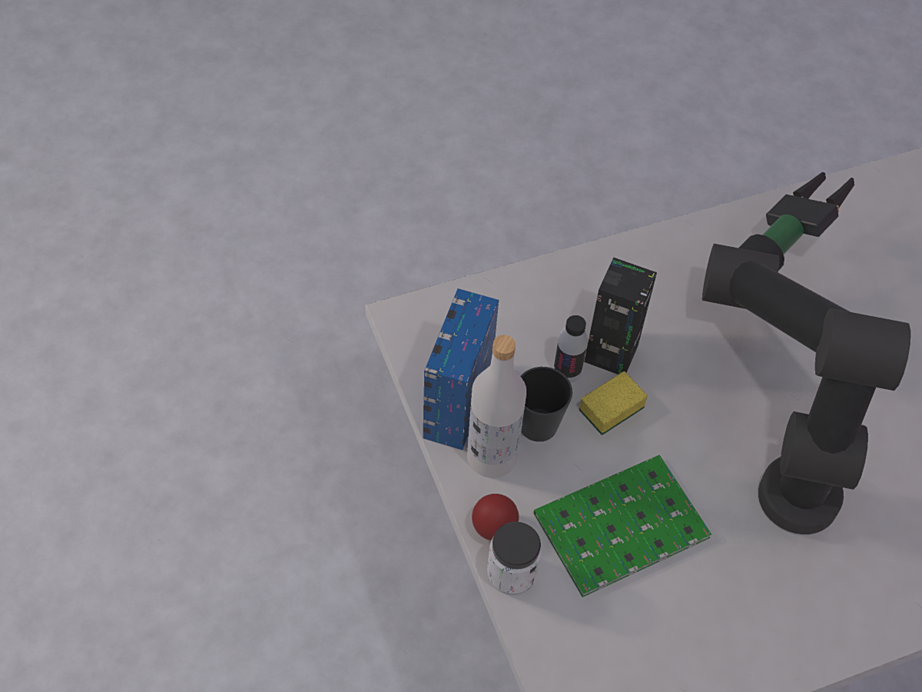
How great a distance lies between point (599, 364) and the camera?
6.910 ft

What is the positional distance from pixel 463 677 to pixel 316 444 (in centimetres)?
57.2

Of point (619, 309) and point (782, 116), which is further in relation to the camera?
point (782, 116)

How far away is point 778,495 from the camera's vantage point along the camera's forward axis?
195.7 cm

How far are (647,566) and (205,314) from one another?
1.321m

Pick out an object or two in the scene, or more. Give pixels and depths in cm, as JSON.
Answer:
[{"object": "bottle", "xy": [496, 414], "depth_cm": 184.4}, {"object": "cup", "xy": [545, 399], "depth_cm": 204.3}]

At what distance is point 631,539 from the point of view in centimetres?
193.4

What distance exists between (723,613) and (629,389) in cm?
36.9

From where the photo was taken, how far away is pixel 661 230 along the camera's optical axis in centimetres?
227.6

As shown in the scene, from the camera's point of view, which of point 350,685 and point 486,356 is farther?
point 350,685

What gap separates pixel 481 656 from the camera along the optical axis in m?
2.472

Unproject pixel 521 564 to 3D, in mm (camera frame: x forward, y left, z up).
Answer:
(1817, -82, -298)

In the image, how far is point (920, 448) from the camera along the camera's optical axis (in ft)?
6.728

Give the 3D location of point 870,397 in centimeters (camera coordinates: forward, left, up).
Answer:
(177.0, -54.3, -6.9)

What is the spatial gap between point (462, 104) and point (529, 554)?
1.681 metres

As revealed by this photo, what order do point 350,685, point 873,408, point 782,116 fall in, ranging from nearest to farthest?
point 873,408 < point 350,685 < point 782,116

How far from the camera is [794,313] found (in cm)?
184.8

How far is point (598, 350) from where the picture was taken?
81.74 inches
